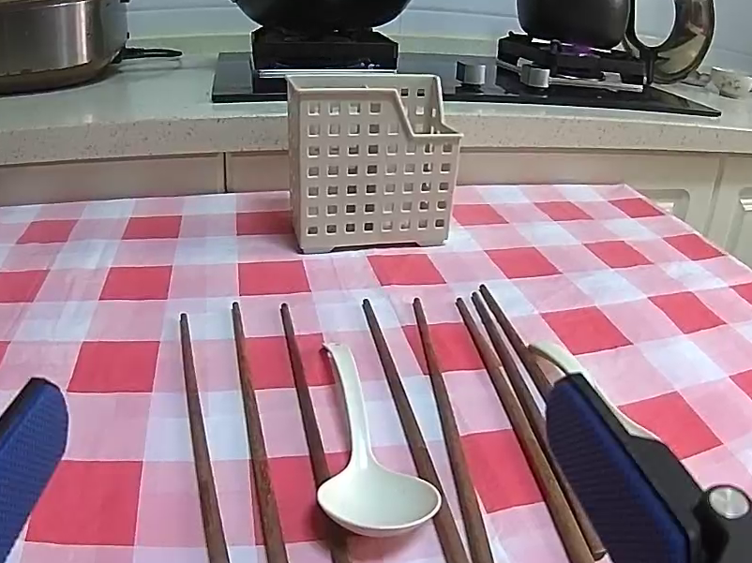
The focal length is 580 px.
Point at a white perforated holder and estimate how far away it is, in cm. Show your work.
Location: (371, 177)
Opposite edges: (288, 163), (461, 159)
Apparent size = sqrt((461 - 288)**2 + (163 - 159)**2) = 173 px
True size ~ 15.3 cm
Depth = focal length * true size / apparent size = 580 * 15.3 / 173 = 51.3 cm
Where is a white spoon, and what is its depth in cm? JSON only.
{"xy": [371, 486], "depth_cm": 26.2}
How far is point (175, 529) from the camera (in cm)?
24.1
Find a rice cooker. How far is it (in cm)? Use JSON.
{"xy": [43, 32], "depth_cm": 73.5}
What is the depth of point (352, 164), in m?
0.490
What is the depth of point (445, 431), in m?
0.304
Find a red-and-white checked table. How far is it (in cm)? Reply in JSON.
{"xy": [85, 486], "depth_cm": 26.0}
